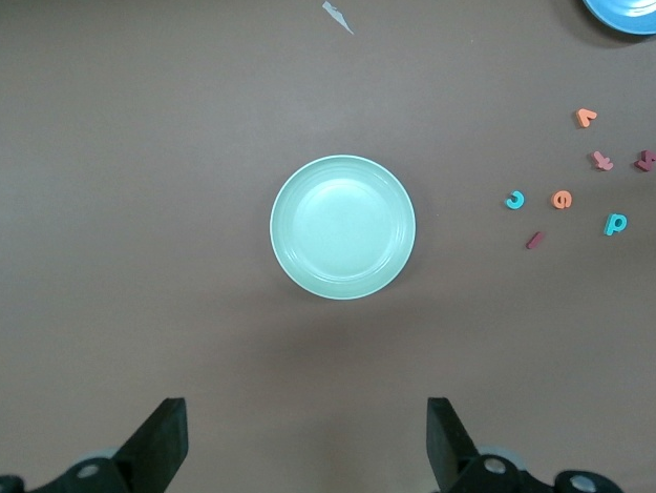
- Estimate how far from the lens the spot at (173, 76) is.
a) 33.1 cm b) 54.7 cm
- b
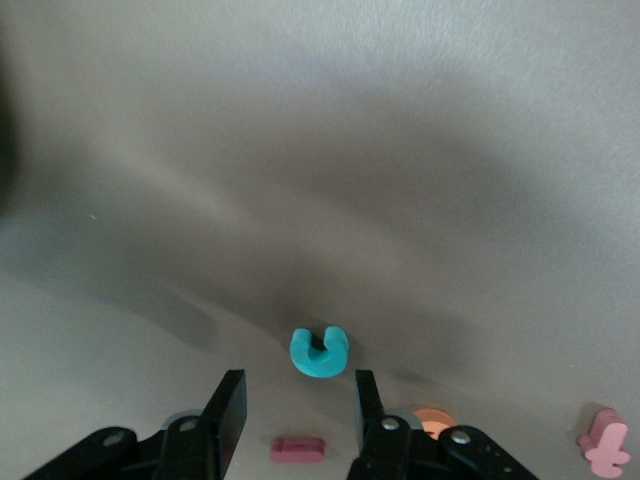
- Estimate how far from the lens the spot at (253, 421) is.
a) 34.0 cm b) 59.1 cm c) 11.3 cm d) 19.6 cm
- d
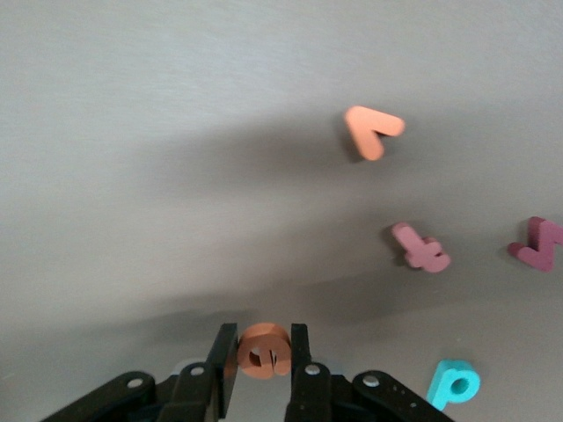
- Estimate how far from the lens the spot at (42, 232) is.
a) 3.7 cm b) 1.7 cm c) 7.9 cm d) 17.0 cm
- d
